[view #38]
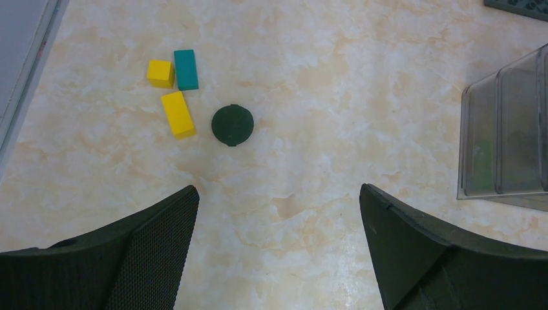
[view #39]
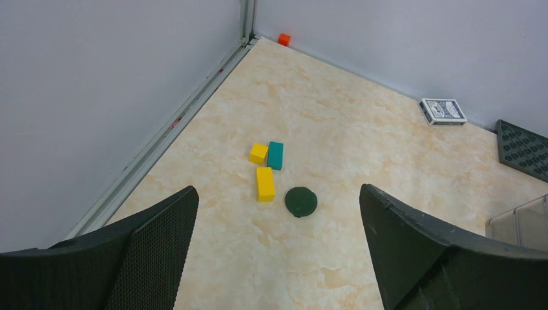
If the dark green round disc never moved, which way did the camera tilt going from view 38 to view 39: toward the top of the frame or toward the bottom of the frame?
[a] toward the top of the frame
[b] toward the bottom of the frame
a

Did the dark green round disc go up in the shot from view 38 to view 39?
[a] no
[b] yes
a

